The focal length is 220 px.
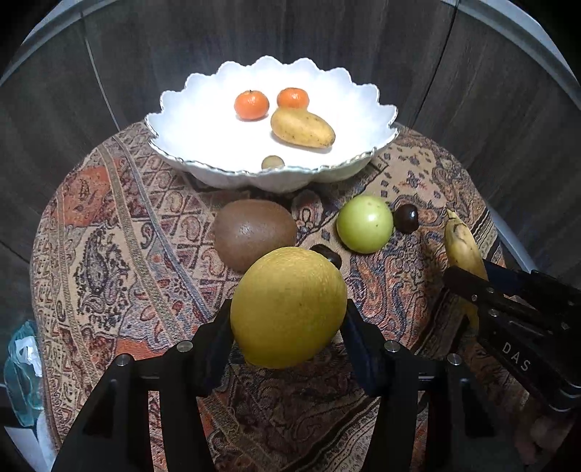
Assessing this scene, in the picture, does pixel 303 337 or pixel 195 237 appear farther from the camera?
pixel 195 237

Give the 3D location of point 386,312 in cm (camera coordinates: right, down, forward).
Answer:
(8.1, 5.4, 16.5)

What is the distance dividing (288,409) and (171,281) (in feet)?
0.45

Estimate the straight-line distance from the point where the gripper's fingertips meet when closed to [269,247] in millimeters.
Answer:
42

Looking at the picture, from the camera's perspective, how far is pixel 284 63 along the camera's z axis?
0.45m

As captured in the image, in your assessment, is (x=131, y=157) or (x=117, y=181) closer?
(x=117, y=181)

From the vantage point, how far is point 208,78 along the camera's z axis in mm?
247

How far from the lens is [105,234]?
0.598 feet

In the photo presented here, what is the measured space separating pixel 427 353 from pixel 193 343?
17.9 centimetres

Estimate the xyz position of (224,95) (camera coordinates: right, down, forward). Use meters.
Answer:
(-0.093, -0.225, 0.268)

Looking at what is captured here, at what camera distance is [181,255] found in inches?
7.12

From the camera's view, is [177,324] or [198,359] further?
[177,324]

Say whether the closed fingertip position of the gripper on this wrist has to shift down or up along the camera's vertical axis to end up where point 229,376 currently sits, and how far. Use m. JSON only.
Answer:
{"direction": "down", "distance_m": 0.060}

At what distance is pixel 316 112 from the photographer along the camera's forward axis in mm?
281

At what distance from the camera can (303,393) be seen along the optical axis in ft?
0.44

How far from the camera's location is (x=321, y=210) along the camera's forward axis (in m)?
0.21

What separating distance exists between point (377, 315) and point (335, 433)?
10.0 centimetres

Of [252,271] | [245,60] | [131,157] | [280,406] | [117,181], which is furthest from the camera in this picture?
[245,60]

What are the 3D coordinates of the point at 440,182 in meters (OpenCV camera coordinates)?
(0.207, -0.087, 0.243)

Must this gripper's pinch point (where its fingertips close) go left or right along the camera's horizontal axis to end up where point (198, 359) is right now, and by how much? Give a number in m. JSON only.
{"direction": "left", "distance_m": 0.031}

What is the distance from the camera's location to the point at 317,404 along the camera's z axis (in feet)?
0.43

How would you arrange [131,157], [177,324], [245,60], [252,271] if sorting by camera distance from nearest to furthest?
[252,271]
[177,324]
[131,157]
[245,60]

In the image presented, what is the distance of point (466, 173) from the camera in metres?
0.26

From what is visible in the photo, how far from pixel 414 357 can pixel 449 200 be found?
24.8 cm

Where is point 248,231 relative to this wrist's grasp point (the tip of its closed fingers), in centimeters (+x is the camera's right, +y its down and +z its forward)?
(-2.6, -4.5, 1.6)

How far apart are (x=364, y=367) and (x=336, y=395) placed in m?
0.09

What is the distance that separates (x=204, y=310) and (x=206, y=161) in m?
0.15
